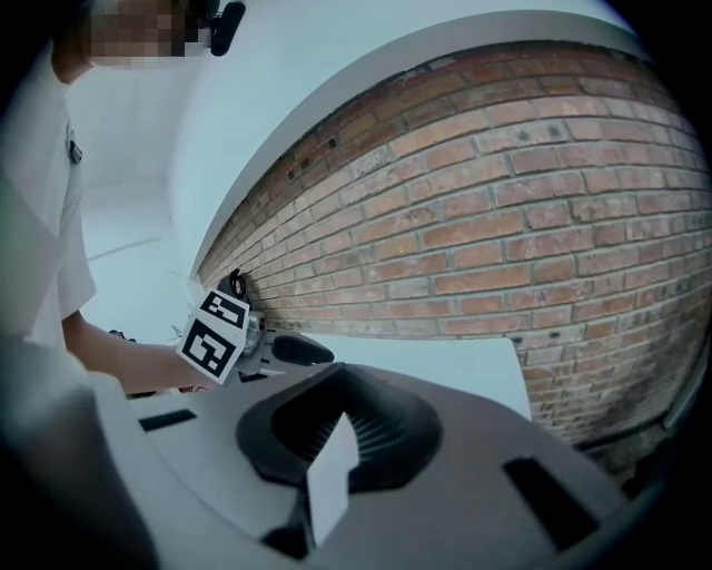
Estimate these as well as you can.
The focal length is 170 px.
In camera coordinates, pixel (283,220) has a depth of 23 inches.
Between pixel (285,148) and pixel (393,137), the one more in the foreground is pixel (393,137).
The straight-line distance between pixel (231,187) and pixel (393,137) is 22 inches.
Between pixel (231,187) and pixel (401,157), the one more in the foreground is pixel (401,157).
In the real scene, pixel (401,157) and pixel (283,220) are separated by 18 inches, point to point.
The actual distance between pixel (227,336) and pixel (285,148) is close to 22 inches.
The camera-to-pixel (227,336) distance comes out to 5 inches.
